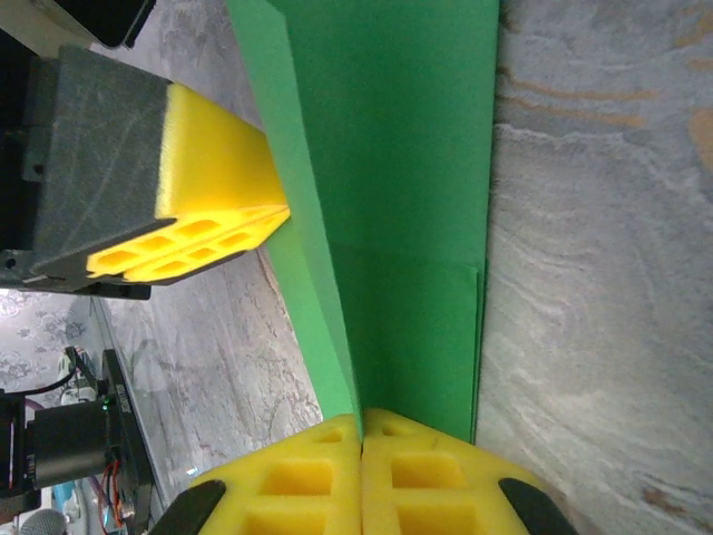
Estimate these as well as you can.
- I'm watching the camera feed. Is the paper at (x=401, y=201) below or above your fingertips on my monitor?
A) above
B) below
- A)
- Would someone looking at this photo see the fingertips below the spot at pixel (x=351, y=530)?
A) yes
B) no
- B)
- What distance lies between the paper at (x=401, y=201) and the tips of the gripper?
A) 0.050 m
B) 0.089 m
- A)
